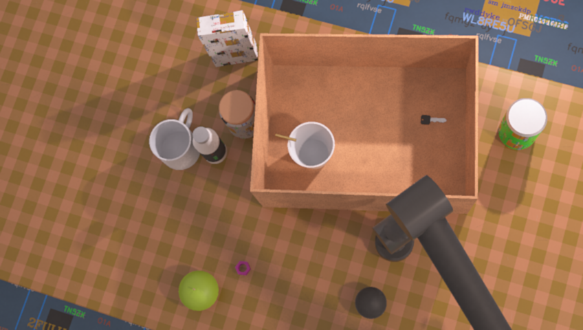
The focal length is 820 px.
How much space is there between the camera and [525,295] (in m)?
1.55

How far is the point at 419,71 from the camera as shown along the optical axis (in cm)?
165.9

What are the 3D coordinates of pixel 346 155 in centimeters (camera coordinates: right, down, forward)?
(11.0, -2.0, 163.7)

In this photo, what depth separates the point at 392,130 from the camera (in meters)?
1.64

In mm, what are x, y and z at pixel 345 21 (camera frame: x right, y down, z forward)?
(158, -419, 2400)

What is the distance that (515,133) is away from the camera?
150.7cm

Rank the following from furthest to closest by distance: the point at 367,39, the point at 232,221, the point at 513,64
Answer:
the point at 513,64 → the point at 232,221 → the point at 367,39

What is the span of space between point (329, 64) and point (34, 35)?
0.64 meters

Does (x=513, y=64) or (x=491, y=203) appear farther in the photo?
(x=513, y=64)

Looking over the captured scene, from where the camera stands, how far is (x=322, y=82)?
167.5 cm

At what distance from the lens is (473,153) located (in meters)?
1.47

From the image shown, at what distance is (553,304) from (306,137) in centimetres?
56.8

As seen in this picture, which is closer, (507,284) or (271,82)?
(507,284)

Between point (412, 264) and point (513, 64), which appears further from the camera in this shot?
point (513, 64)

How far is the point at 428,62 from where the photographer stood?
1.63 metres

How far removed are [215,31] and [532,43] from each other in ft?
3.77

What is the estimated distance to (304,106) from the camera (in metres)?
1.67

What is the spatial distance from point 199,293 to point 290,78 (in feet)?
1.56

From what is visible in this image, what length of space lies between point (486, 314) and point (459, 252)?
0.313 ft

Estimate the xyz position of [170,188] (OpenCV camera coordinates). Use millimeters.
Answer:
(-244, 48, 1663)

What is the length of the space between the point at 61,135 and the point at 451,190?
807 millimetres

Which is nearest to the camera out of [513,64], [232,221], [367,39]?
[367,39]

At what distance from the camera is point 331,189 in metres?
1.63
